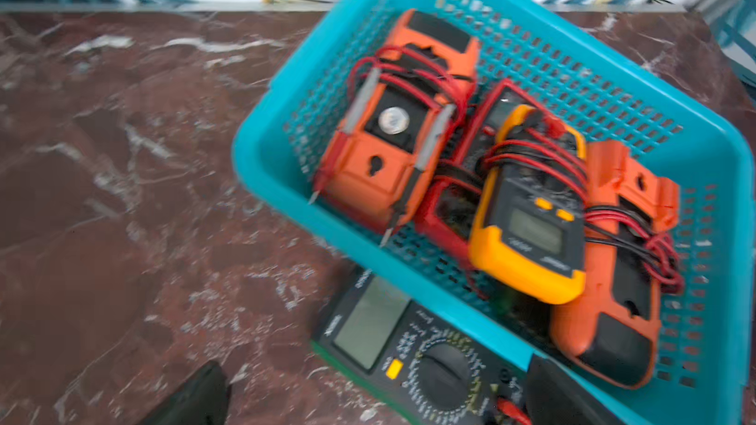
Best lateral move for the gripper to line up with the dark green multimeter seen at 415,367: right.
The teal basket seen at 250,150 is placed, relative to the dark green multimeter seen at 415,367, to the left in this shot.
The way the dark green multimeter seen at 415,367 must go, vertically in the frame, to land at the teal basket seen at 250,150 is up.
